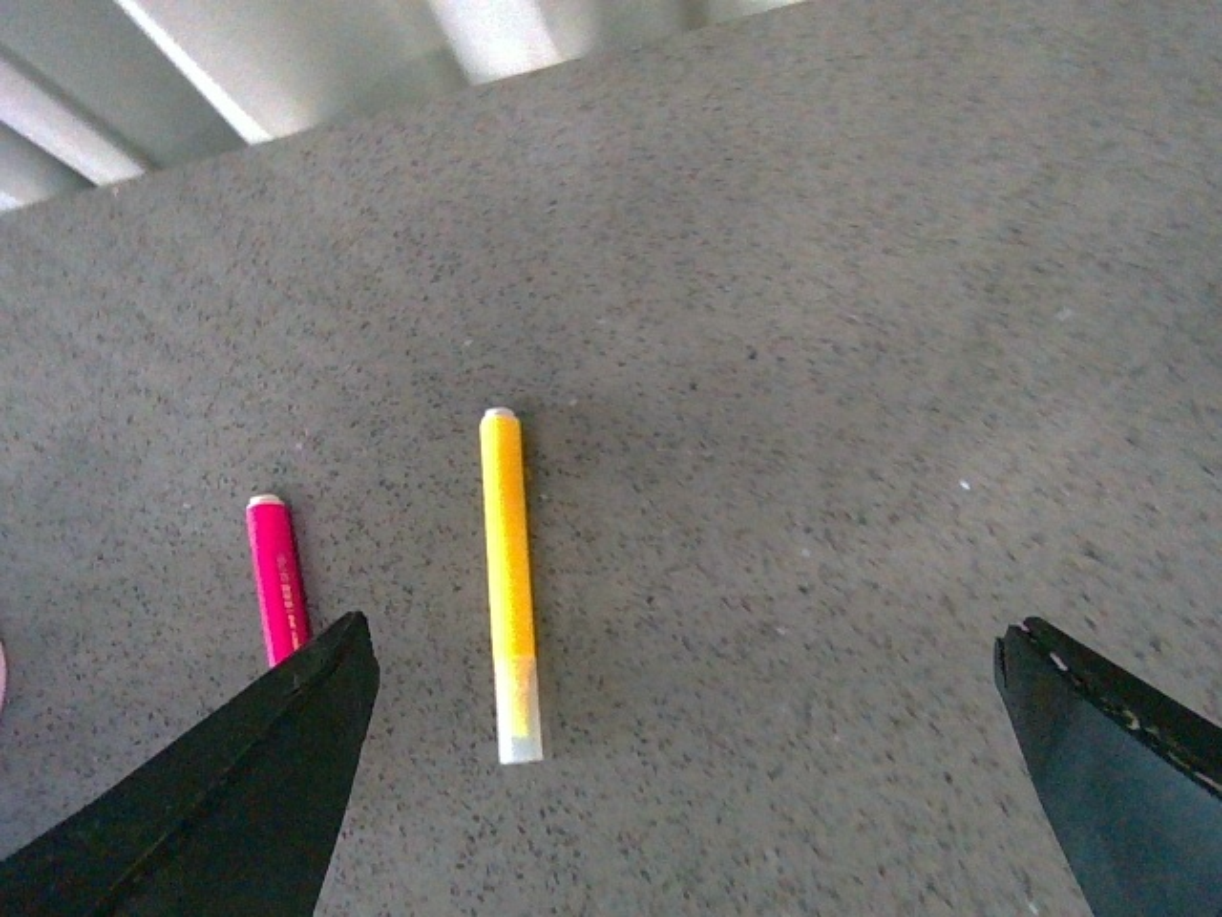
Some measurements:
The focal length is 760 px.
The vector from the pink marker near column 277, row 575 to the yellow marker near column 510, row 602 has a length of 10.2 centimetres.
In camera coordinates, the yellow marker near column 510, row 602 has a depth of 28.2 centimetres.
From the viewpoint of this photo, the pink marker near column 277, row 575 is 30.8 centimetres away.
